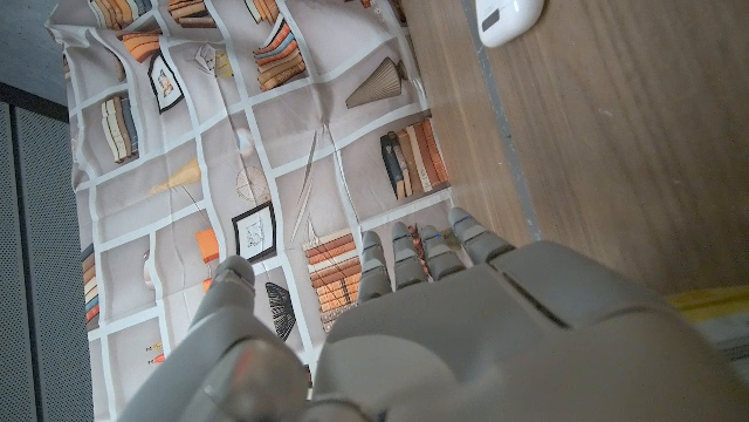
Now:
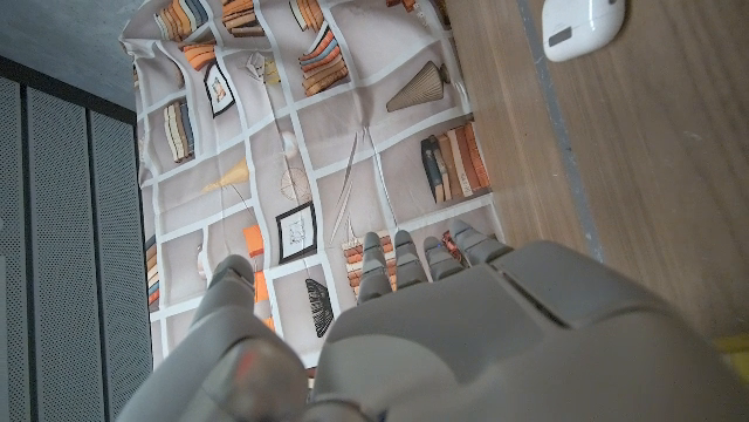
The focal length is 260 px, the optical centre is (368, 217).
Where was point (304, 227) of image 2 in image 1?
[263, 229]
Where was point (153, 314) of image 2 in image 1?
[92, 333]
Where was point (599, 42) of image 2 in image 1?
[525, 24]
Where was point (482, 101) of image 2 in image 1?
[437, 96]
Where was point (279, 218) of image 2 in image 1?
[235, 220]
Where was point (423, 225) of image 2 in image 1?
[384, 222]
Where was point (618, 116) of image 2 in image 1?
[546, 100]
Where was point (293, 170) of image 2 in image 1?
[249, 169]
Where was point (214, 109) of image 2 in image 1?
[161, 104]
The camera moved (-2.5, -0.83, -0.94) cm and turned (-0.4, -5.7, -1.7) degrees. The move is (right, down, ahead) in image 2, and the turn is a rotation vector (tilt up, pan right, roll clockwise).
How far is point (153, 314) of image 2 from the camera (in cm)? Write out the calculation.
In image 1: (92, 333)
Lens distortion: small, but non-square pixels can throw off triangulation
Depth by eye ~ 65.1 cm
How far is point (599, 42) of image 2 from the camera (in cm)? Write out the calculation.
In image 1: (525, 24)
Lens distortion: small, but non-square pixels can throw off triangulation
Depth by eye ~ 15.2 cm
